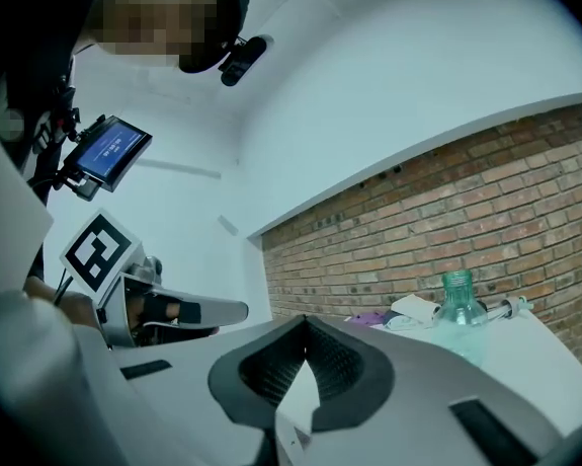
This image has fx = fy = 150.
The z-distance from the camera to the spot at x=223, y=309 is 13 cm.
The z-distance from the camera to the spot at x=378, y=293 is 62 cm.
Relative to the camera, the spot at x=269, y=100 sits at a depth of 126 cm.
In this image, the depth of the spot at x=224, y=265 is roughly 131 cm.
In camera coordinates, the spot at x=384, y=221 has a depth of 62 cm.
